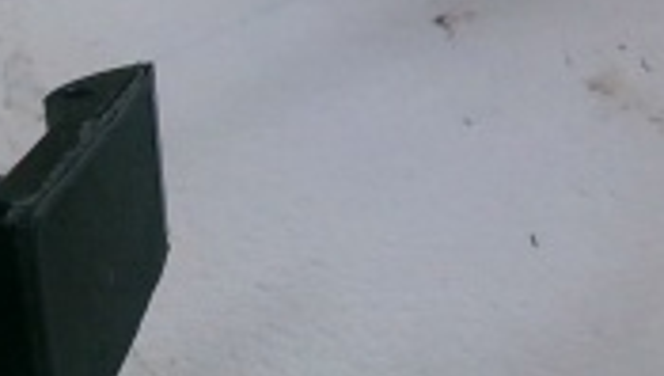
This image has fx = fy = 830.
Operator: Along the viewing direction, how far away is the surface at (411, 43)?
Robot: approx. 23.8 centimeters
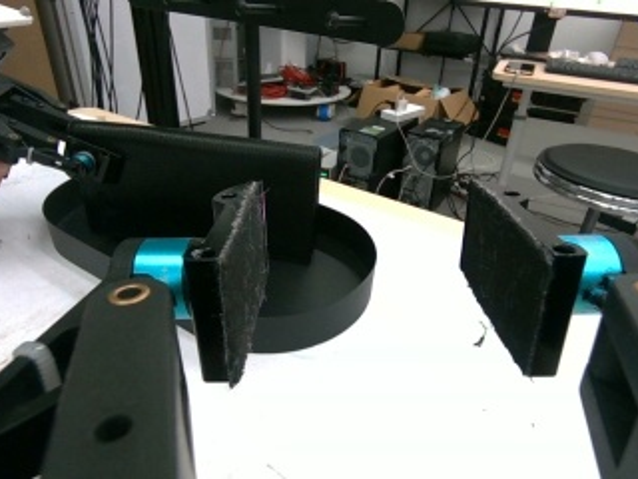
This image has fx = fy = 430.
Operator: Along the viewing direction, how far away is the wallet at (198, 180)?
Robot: approx. 32.4 centimeters
